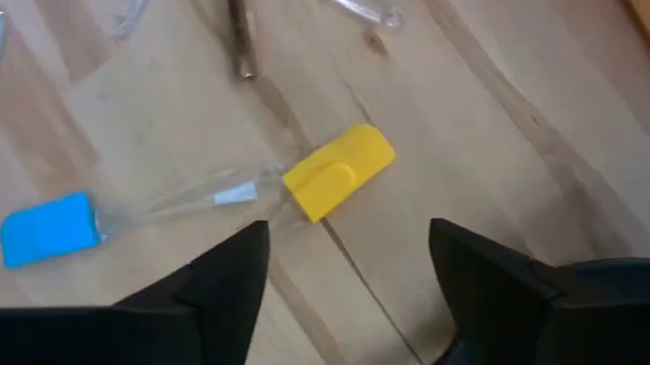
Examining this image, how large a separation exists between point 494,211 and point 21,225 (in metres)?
0.273

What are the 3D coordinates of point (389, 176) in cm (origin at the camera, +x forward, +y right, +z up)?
(18.9, 3.7, 0.4)

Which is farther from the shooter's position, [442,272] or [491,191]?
[491,191]

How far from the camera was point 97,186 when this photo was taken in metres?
0.198

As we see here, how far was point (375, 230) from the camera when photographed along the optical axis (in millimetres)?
189

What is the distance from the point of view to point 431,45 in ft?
0.618

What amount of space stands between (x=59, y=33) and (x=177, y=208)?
13.0 centimetres

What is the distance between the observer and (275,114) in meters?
0.193

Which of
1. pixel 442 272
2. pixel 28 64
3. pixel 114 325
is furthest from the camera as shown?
pixel 28 64

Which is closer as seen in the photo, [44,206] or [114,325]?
[114,325]

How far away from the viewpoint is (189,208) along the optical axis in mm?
195

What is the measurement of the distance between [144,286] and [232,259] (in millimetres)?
153

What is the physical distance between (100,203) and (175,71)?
0.090 meters

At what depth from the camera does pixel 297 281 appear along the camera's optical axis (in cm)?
19.1

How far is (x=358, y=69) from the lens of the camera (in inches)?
7.50

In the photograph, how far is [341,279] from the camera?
7.47 inches

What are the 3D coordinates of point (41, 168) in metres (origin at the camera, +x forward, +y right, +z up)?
(0.200, -0.171, 0.009)

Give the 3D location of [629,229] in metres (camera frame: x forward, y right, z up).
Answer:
(0.182, 0.166, -0.026)

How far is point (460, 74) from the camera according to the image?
0.615 ft

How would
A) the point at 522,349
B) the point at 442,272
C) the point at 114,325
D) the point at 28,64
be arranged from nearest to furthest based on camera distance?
the point at 114,325, the point at 522,349, the point at 442,272, the point at 28,64

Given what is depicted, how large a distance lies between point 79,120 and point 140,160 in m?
0.046

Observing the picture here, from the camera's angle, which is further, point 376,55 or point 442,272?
point 376,55

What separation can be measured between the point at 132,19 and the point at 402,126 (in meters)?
0.173
